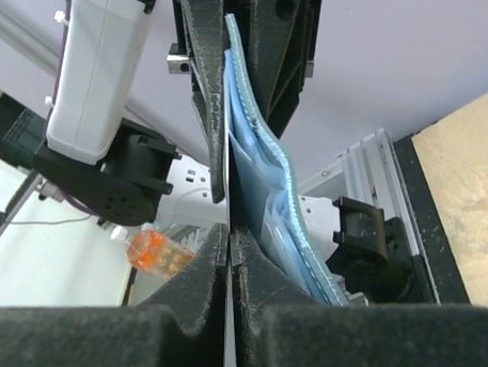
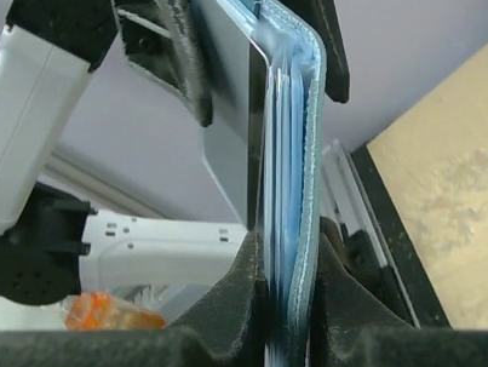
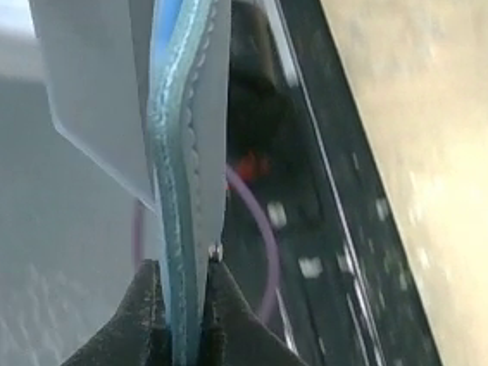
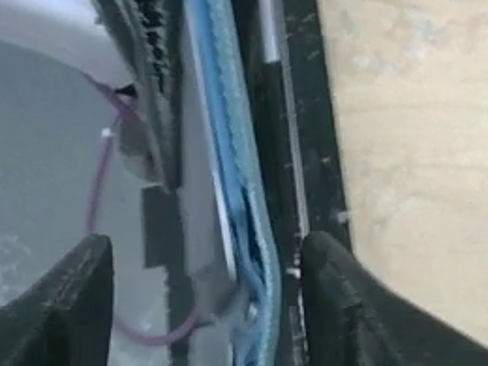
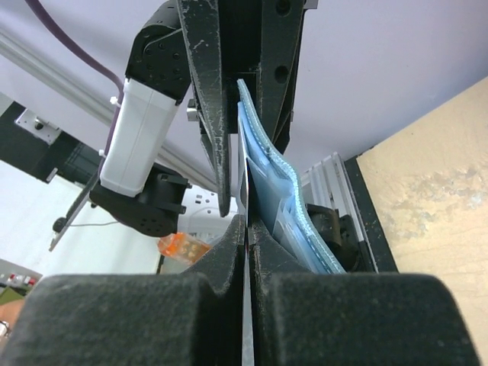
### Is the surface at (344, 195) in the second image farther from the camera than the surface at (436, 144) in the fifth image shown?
yes

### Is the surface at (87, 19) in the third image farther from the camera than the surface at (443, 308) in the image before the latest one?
no

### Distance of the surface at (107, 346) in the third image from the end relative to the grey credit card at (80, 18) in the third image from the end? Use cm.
10.2

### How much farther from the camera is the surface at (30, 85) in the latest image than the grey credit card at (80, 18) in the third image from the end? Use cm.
64.6

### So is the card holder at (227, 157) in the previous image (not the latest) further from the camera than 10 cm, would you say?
yes

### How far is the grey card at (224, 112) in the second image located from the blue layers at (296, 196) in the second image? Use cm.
7.2

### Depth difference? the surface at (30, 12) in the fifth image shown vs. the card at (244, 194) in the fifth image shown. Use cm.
38.2

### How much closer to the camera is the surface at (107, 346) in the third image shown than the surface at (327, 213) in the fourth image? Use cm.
44.8

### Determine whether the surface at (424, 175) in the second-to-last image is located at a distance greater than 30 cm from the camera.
yes

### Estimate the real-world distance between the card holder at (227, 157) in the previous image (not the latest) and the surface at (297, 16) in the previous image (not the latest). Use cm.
48.7

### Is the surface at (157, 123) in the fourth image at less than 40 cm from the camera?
yes

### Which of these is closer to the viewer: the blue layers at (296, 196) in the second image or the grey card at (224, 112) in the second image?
blue layers

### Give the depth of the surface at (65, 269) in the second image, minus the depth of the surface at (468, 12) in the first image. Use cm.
-15.3

